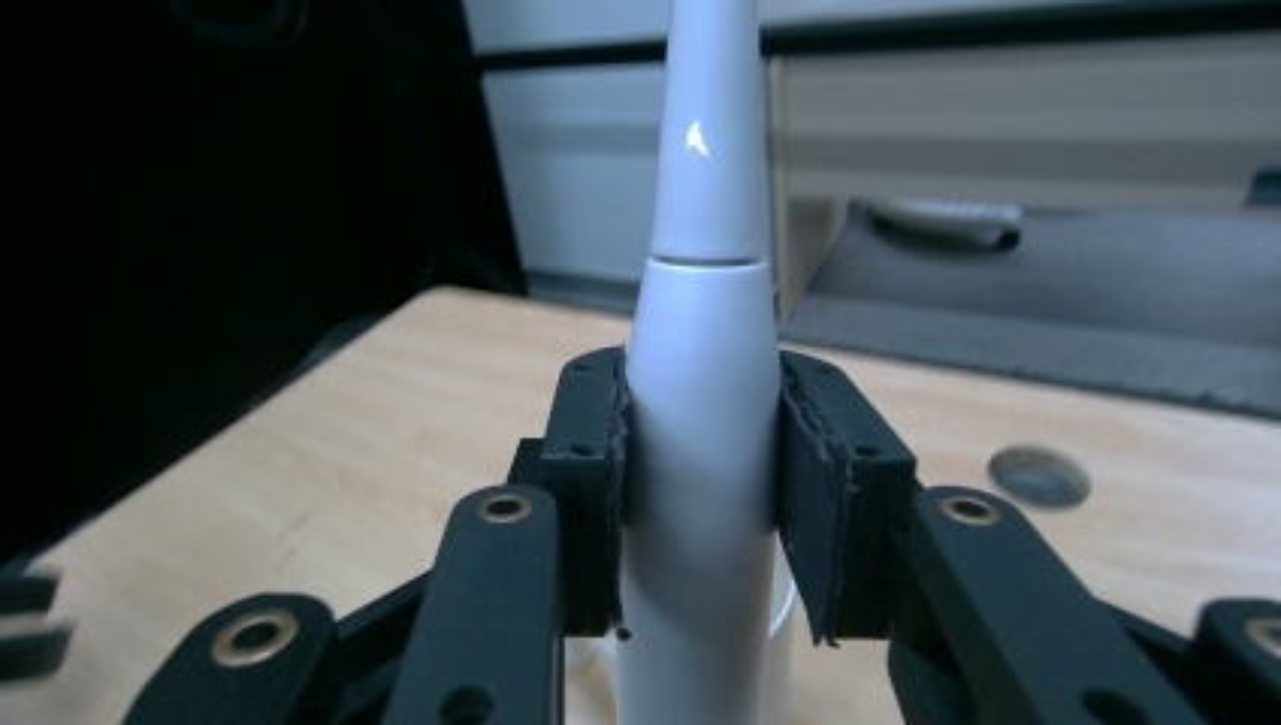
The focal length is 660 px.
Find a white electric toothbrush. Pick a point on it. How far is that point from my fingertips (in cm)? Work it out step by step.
Where the fingertips would meet: at (691, 400), depth ≈ 11.2 cm
White electric toothbrush: at (705, 333), depth ≈ 8.8 cm
Forward = object depth − fingertip depth = 8.8 − 11.2 = -2.4 cm
Right of the fingertips ≈ 0.0 cm
Down from the fingertips ≈ -1.0 cm
Total distance = √(forward² + right² + down²) = √((-2.4)² + 0.0² + (-1.0)²) = 2.6 cm
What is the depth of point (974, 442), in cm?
38.7
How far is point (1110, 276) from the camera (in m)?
1.53
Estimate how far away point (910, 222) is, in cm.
174.1
